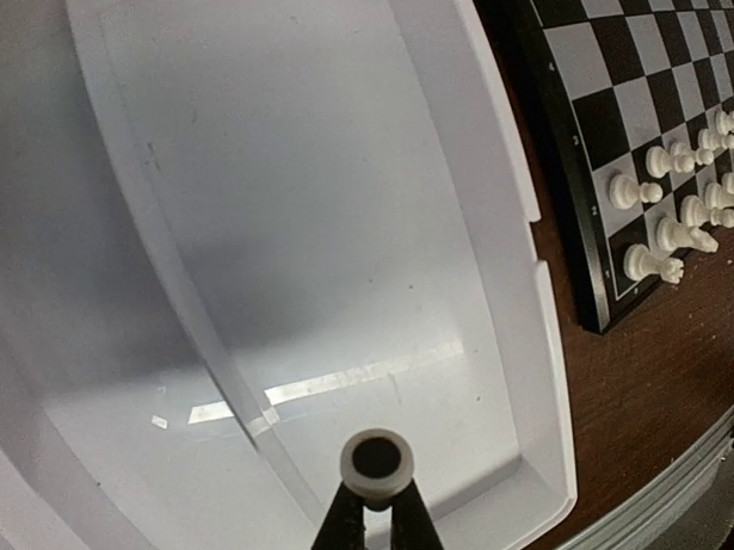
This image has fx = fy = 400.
Q: Say whether the compartmented tray @ (293, 201) is located less than 6 cm from the camera that shot this. Answer yes or no.
A: No
Q: How much farther into the scene does the board @ (625, 129) lie than the surface at (88, 201) in cm? Number only.
A: 4.4
Q: If I'm looking through this camera, how far away is the surface at (670, 372) in cm? Number only.
A: 22.8
